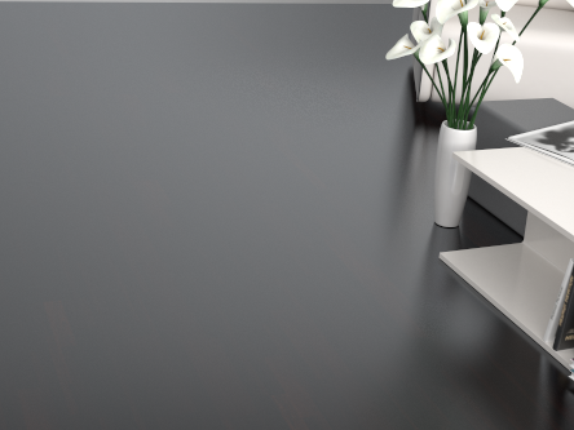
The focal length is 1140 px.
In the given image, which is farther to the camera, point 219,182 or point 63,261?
point 219,182

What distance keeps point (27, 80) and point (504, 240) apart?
6.62 ft

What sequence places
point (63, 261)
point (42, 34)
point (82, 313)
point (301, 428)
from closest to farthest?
point (301, 428), point (82, 313), point (63, 261), point (42, 34)

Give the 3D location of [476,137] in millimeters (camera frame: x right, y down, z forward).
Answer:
(557, -224, 3342)

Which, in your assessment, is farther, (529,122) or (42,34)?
(42,34)

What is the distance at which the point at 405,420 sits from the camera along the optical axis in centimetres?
249

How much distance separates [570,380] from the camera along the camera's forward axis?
2687mm

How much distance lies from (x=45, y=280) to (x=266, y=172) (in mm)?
996

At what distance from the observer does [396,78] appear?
4.88 m

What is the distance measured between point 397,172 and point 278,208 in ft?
1.79

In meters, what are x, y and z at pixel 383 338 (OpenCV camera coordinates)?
(0.23, 0.29, 2.80)

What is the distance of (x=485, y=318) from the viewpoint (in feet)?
9.61

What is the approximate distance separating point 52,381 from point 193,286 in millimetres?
534

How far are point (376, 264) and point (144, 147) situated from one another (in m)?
1.05

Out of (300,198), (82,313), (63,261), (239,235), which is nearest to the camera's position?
(82,313)

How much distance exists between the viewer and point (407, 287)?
10.0 feet

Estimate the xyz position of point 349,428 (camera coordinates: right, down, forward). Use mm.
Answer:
(132, 430, 2451)

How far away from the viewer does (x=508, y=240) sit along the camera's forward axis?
3382 millimetres

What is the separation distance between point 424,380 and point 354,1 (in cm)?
385

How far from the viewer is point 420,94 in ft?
14.3

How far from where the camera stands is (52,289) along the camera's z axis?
290 cm

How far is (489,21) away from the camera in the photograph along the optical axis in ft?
14.2

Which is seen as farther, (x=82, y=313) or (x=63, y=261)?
(x=63, y=261)
